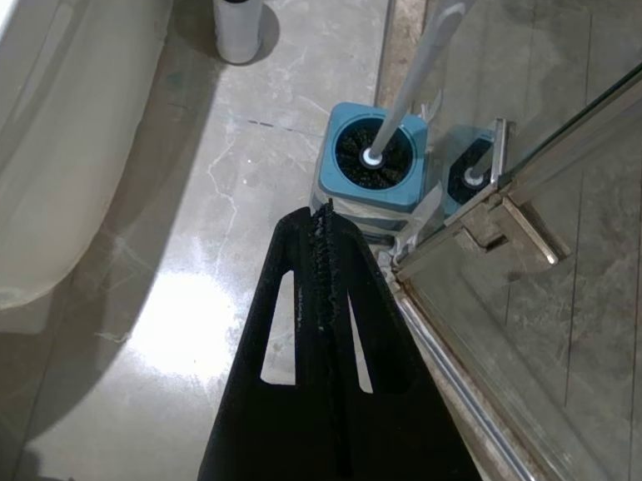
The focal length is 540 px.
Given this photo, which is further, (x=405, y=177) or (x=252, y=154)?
(x=252, y=154)

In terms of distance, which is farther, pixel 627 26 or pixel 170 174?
pixel 170 174

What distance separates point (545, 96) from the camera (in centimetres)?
34.7

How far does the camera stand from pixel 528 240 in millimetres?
359

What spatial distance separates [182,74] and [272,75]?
11.3 cm

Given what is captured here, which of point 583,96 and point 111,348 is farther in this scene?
point 111,348

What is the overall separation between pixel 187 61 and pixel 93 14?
333 millimetres

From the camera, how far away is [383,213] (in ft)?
1.742

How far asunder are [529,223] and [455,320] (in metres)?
0.212

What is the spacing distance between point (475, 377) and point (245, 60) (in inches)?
18.03

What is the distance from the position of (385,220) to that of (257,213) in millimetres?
178

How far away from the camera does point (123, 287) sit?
60.4 cm

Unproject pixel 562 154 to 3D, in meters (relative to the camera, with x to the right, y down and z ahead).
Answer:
(0.130, -0.047, 0.312)

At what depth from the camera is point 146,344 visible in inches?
23.50

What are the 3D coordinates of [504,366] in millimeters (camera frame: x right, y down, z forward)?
(170, 119, 528)

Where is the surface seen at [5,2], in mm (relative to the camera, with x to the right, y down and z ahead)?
(-154, -116, 247)

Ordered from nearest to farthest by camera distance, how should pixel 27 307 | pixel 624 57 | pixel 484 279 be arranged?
pixel 624 57
pixel 484 279
pixel 27 307

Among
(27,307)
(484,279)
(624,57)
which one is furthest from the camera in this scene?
(27,307)

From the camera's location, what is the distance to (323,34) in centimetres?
72.2

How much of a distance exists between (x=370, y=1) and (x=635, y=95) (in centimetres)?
55.8

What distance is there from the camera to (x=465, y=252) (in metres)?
0.440

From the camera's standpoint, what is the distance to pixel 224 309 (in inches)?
24.47

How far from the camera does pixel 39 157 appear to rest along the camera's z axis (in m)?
0.349
